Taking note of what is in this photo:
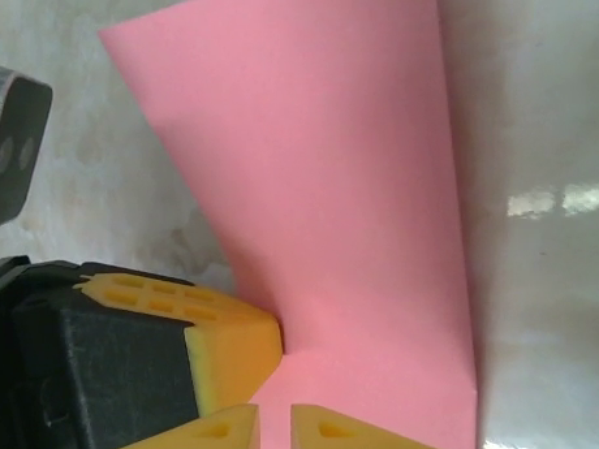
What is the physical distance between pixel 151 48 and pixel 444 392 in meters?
0.111

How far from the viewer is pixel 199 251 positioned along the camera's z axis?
0.657 feet

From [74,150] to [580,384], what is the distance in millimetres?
261

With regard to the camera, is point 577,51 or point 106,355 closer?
point 577,51

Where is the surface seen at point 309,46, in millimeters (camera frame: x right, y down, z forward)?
(2, -36, 105)

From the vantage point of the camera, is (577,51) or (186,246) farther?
(186,246)

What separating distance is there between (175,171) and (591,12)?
0.152 meters

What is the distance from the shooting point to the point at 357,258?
0.132 meters

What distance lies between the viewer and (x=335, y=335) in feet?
0.492

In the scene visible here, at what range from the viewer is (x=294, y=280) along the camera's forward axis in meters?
0.149

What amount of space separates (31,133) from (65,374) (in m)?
0.064

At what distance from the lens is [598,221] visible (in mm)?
101

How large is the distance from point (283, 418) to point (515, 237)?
0.102m

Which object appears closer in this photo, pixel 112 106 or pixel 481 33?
pixel 481 33

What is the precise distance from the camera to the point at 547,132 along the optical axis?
10.6 centimetres

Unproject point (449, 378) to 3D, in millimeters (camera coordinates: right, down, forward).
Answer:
(37, 38, 127)

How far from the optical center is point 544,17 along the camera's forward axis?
0.343 ft

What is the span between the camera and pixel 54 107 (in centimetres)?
29.6

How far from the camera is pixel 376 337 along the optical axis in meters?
0.140

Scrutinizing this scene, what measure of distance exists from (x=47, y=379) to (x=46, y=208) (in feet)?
0.733

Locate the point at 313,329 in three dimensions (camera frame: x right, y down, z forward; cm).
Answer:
(0.4, 3.2, 15.5)

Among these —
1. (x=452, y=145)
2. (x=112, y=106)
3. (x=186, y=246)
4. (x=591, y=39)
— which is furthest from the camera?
(x=112, y=106)

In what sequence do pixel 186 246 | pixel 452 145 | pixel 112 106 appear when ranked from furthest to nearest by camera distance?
1. pixel 112 106
2. pixel 186 246
3. pixel 452 145
